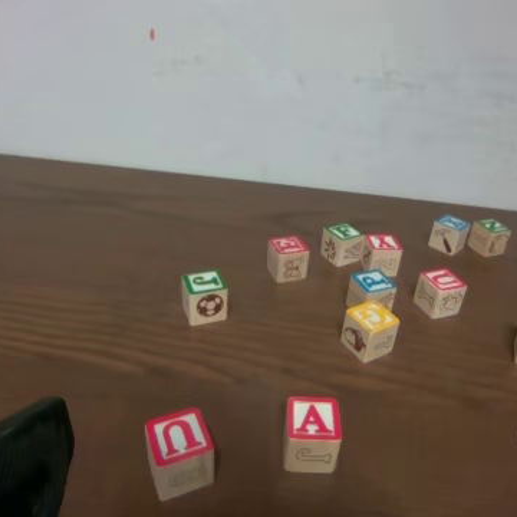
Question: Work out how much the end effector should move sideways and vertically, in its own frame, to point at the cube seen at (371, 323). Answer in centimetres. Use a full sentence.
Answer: To line the gripper up with the cube seen at (371, 323) in its own frame, it should move 5.7 centimetres to the right and 12.1 centimetres down.

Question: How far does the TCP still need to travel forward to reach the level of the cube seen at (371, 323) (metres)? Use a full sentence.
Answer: Ignoring sideways offset, the cube seen at (371, 323) is ahead of the fingertips along the gripper's pointing direction by 0.216 metres.

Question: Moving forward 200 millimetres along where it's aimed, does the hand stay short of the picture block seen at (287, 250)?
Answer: yes

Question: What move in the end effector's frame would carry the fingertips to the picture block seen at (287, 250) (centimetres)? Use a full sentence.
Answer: The fingertips will meet the picture block seen at (287, 250) after a gripper-frame move of 0.5 centimetres to the left, 10.5 centimetres down and 30.8 centimetres forward.

